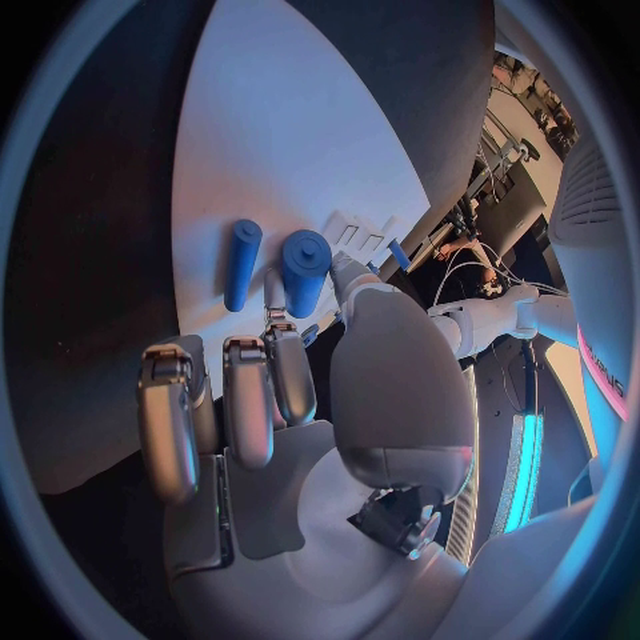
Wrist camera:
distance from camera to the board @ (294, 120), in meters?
About 0.057 meters from the camera.
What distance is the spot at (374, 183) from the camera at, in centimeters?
That's 12.7 centimeters.
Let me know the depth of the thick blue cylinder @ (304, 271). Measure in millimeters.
Depth: 119 millimeters.
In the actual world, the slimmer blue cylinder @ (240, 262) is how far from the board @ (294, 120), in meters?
Close to 0.057 meters.
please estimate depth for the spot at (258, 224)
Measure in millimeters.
The depth is 90 millimeters.
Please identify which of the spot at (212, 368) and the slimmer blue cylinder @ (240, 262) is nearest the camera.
The slimmer blue cylinder @ (240, 262) is nearer the lens.
